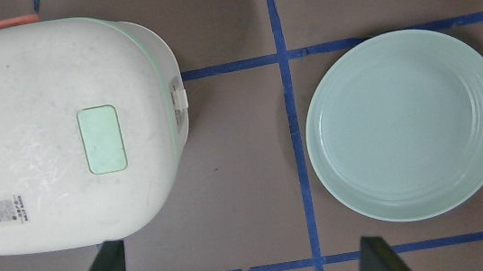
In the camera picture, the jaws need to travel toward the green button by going up.
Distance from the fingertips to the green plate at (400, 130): 13.5 inches.
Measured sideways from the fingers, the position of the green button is 3.3 inches left.
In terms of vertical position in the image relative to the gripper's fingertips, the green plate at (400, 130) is further up.
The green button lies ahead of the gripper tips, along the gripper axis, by 4.7 inches.
